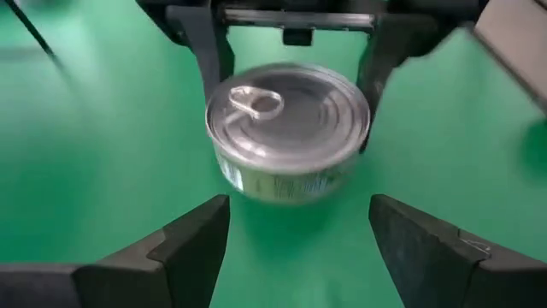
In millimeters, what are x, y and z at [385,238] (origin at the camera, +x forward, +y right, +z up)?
(94, 37, -28)

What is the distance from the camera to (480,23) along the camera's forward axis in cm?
33.4

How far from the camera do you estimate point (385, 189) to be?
20.6 cm

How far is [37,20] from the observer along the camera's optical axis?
0.379 meters

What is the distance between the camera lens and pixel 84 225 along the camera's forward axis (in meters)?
0.198

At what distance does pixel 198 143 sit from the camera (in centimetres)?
23.9

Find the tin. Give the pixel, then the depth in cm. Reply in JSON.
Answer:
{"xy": [286, 128], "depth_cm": 13.6}

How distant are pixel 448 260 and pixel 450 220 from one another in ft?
0.494

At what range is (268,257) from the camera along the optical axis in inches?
7.09

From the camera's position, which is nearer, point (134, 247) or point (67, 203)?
point (134, 247)

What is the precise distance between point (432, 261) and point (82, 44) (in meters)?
0.423

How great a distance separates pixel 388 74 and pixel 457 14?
1.66 inches

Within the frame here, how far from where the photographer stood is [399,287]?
0.086 m

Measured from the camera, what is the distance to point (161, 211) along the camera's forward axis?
202 millimetres

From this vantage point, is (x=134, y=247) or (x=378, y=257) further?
(x=378, y=257)

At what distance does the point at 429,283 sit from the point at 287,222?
127 mm

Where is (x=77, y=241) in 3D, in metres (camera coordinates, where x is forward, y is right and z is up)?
(0.191, -0.139, -0.059)

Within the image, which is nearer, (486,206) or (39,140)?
(486,206)
